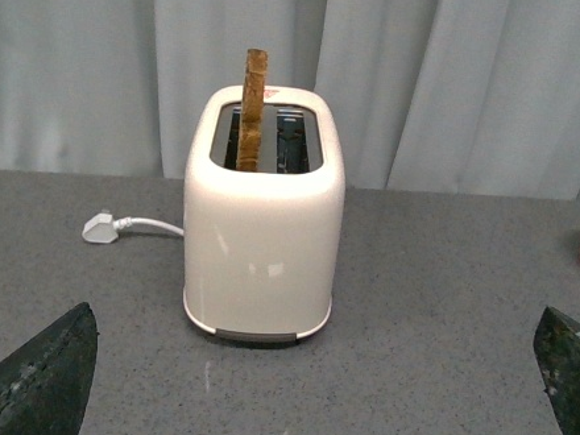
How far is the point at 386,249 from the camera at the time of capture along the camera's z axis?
0.605m

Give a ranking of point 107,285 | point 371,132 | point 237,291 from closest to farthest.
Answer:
point 237,291, point 107,285, point 371,132

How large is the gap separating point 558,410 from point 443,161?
0.630m

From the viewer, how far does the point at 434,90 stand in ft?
2.098

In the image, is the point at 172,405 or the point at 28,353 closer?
the point at 28,353

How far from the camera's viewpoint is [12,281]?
1.661 ft

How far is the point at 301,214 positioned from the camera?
0.387 metres

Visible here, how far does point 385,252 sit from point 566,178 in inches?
11.84

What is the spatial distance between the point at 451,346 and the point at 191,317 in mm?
236

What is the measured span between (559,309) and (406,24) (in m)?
0.352

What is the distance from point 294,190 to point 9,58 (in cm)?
45.7

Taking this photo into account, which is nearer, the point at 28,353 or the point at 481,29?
the point at 28,353

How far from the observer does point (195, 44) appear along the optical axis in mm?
613

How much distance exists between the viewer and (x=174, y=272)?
536mm

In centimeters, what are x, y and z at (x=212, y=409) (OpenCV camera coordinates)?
(-6.0, 14.9, 40.1)

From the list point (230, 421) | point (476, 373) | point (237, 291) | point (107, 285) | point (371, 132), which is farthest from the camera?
point (371, 132)

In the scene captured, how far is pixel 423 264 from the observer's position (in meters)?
0.589

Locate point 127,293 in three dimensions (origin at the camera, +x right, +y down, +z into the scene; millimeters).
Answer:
(-159, 74, 503)

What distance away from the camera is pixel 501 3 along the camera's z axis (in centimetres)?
58.7

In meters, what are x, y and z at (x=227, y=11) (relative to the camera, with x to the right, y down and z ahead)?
(-0.071, -0.232, 0.591)

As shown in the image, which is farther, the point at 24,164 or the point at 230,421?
the point at 24,164

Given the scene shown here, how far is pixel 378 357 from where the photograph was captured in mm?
463

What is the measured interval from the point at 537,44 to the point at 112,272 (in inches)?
21.14
